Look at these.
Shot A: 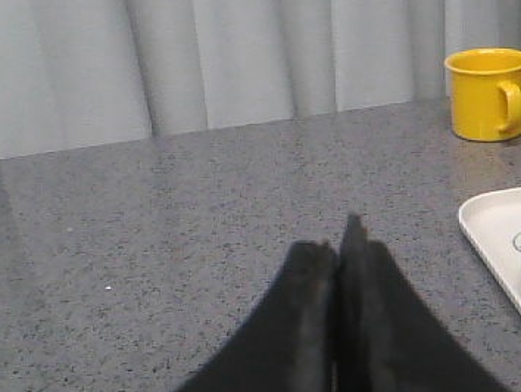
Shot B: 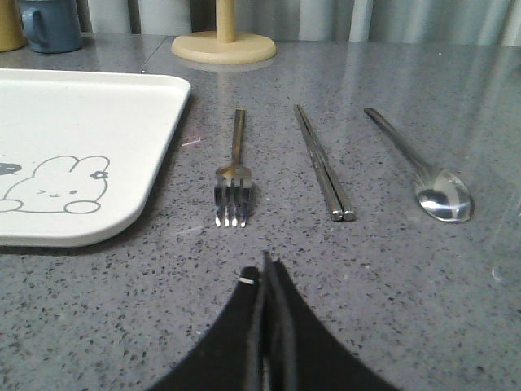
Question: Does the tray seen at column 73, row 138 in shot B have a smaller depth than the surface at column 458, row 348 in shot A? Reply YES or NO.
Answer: NO.

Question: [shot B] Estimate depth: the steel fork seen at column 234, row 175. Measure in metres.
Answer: 0.269 m.

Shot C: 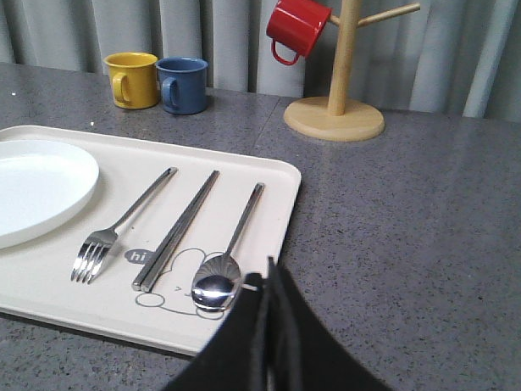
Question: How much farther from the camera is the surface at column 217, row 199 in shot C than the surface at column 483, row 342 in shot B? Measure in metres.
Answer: 0.259 m.

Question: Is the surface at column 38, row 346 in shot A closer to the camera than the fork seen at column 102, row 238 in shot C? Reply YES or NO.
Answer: NO.

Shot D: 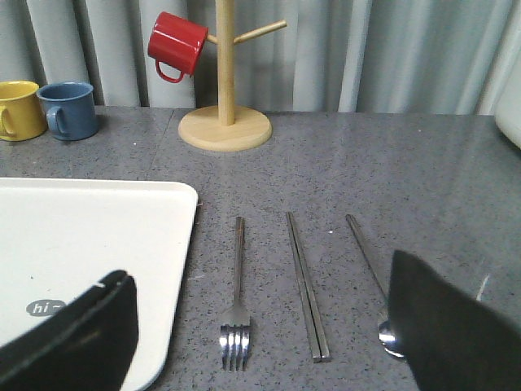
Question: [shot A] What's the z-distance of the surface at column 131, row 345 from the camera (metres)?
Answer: 0.441 m.

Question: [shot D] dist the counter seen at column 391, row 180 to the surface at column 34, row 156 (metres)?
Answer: 0.488 m.

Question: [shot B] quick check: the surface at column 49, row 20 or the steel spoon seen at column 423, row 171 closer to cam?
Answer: The steel spoon seen at column 423, row 171.

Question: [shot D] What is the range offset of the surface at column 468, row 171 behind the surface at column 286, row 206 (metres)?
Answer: 0.081 m.

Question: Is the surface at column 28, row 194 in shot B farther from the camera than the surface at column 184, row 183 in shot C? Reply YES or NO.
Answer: NO.

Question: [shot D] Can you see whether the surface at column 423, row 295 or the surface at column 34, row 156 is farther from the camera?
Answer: The surface at column 34, row 156.

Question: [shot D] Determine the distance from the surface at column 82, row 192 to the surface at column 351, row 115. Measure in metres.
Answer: 0.459 m.

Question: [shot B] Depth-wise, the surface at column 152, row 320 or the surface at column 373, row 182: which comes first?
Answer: The surface at column 152, row 320.

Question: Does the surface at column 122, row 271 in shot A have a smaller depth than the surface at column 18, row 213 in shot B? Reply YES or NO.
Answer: NO.

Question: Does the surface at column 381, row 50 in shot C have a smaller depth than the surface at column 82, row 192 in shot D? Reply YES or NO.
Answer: NO.

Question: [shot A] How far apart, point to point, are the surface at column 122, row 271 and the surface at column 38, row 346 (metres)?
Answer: 0.084 m.

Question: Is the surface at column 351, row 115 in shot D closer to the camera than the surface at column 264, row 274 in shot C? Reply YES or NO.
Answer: NO.

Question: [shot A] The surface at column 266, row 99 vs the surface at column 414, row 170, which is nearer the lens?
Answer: The surface at column 414, row 170.

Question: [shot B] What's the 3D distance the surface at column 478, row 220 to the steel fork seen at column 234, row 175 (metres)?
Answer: 0.155 m.

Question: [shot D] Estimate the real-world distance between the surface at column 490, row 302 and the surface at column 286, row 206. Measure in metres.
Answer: 0.226 m.

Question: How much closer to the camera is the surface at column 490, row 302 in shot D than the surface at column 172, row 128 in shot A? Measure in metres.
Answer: 0.411 m.

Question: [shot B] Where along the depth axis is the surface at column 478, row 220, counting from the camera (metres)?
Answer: 0.249 m.

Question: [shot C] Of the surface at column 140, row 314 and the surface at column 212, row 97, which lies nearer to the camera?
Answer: The surface at column 140, row 314.

